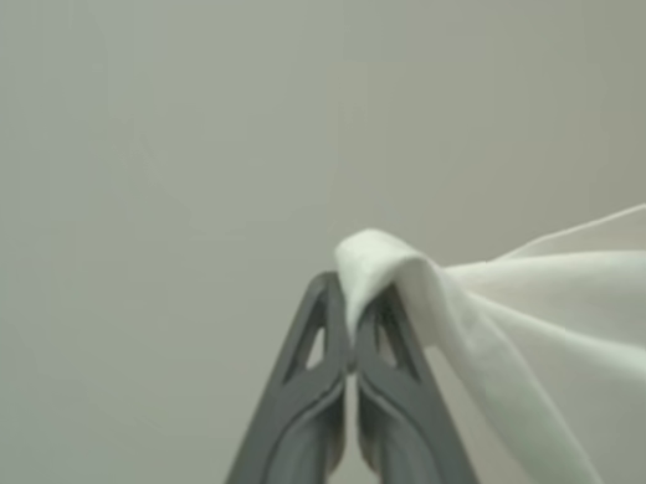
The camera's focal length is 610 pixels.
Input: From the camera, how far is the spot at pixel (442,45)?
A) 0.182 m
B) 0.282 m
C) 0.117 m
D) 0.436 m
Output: D
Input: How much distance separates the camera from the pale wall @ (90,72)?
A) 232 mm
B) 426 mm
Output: B
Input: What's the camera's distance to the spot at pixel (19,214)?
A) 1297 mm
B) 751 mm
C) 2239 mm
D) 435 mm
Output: D
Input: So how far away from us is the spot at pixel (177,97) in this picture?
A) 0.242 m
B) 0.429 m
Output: B
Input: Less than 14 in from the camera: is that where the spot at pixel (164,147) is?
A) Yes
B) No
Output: B
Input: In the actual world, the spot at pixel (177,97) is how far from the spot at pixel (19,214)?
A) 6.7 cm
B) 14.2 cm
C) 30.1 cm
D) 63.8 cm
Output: B
